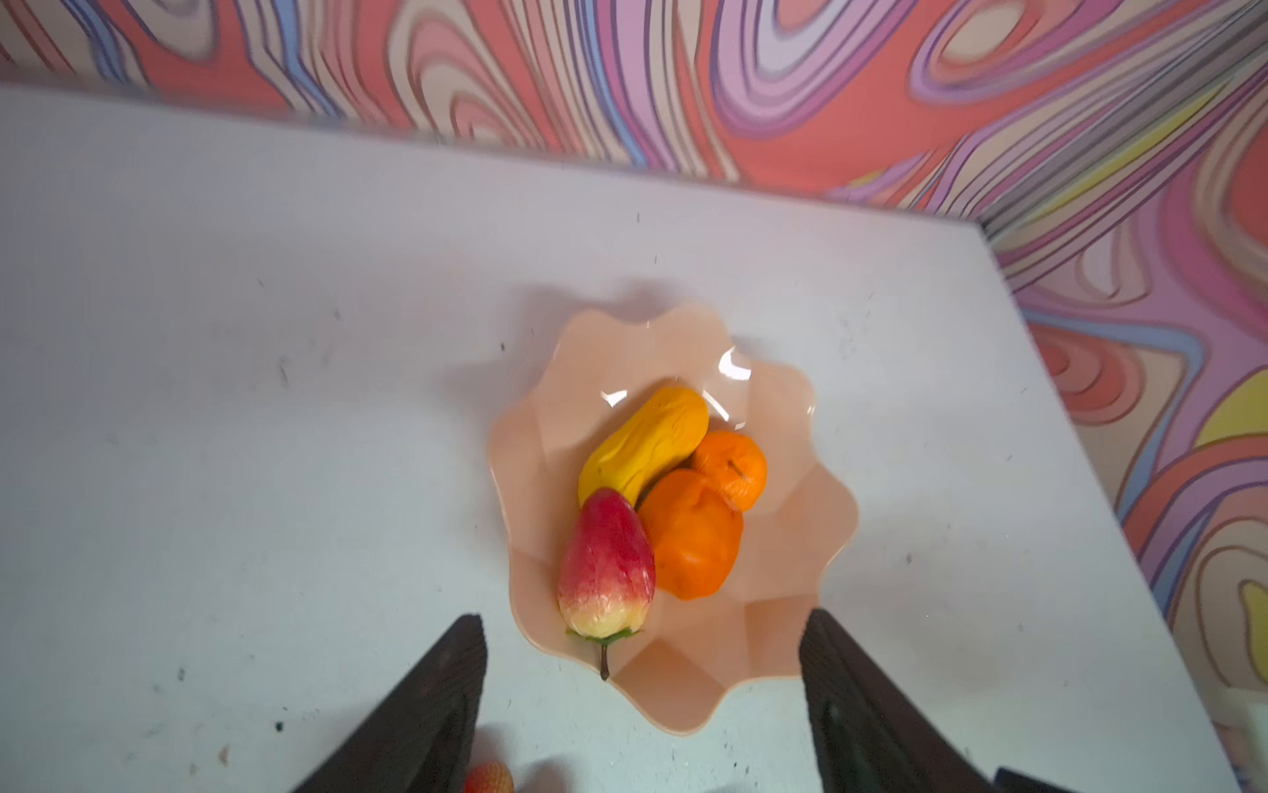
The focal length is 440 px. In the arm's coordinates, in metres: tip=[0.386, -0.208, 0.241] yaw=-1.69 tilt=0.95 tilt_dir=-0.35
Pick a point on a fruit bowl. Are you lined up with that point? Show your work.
Fruit bowl: pixel (715, 642)
Where the gripper would land if lowered straight down: (534, 632)
Error right in the image ~ 0.121 m
Error up in the image ~ -0.008 m
Image right, in the arm's axes = (cos(yaw), sin(yaw)) = (cos(-1.69), sin(-1.69)) = (-0.119, -0.993)
Image up, in the arm's axes = (-sin(yaw), cos(yaw)) = (0.993, -0.119)
Move = error right * image right + error up * image up = 0.121 * (-0.119, -0.993) + (-0.008) * (0.993, -0.119) = (-0.022, -0.119) m
New position = tip + move = (0.386, -0.208) + (-0.022, -0.119) = (0.364, -0.327) m
Length of the move = sqrt((-0.022)**2 + (-0.119)**2) = 0.121 m
Lined up (within 0.02 m)? 0.121 >= 0.02, so no
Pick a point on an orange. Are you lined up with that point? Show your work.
Orange: pixel (693, 527)
Where the gripper would land if lowered straight down: (534, 632)
Error right in the image ~ 0.090 m
Error up in the image ~ 0.053 m
Image right, in the arm's axes = (cos(yaw), sin(yaw)) = (cos(-1.69), sin(-1.69)) = (-0.119, -0.993)
Image up, in the arm's axes = (-sin(yaw), cos(yaw)) = (0.993, -0.119)
Move = error right * image right + error up * image up = 0.090 * (-0.119, -0.993) + 0.053 * (0.993, -0.119) = (0.042, -0.096) m
New position = tip + move = (0.386, -0.208) + (0.042, -0.096) = (0.428, -0.304) m
Length of the move = sqrt(0.042**2 + (-0.096)**2) = 0.105 m
Lined up (within 0.02 m)? 0.105 >= 0.02, so no
